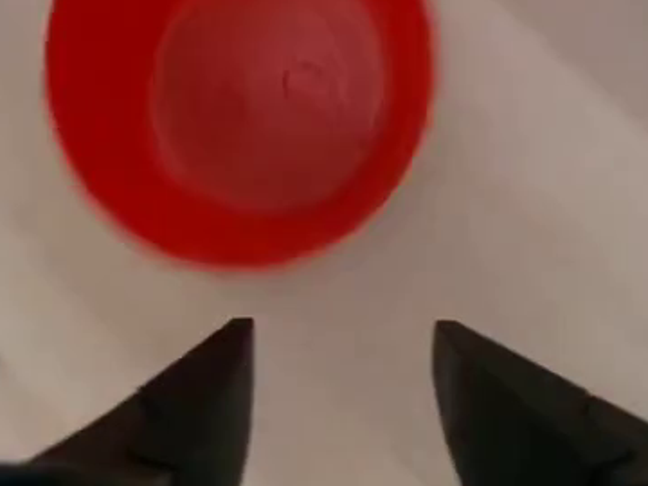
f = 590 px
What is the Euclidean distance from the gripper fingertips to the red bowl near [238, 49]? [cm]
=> It measures 14.0cm.
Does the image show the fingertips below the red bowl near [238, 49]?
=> Yes.
